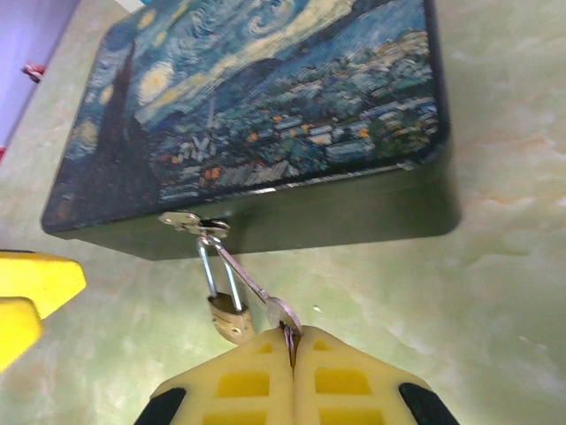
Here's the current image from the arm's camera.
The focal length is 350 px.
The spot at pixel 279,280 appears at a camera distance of 0.218 metres.
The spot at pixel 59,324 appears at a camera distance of 0.319 metres.
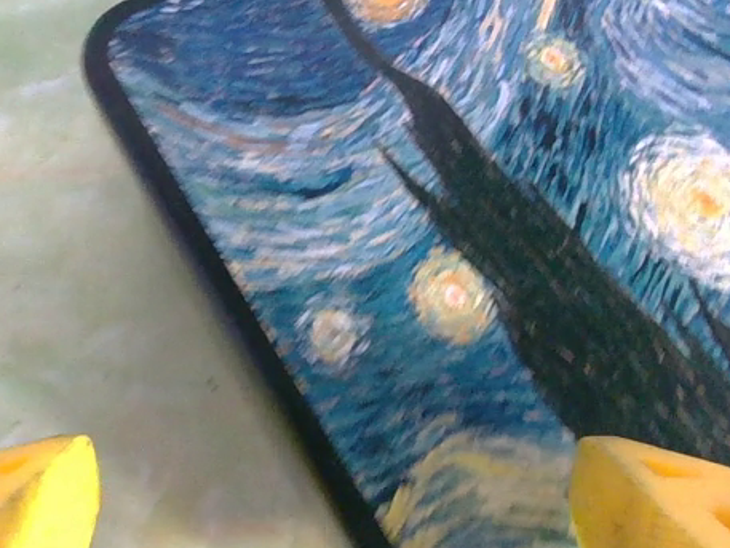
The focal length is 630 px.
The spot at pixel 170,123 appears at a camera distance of 0.106 metres.
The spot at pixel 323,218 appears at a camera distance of 0.106 metres.
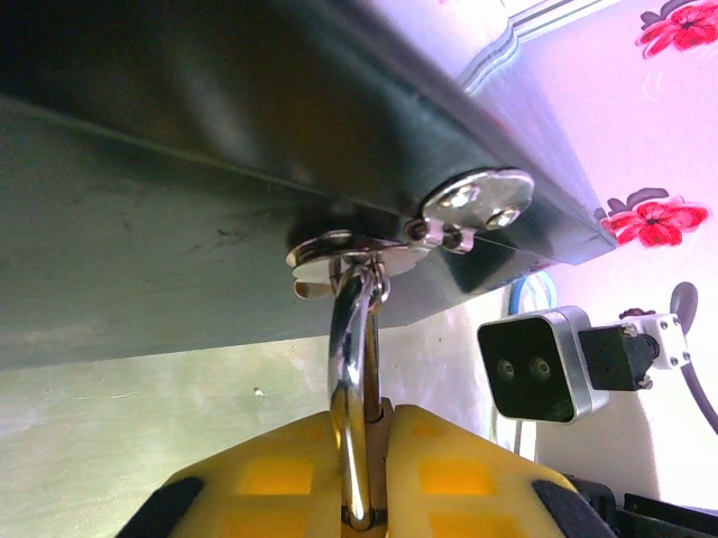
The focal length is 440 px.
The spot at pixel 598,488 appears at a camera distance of 0.148 metres.
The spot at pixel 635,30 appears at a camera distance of 0.644 metres.
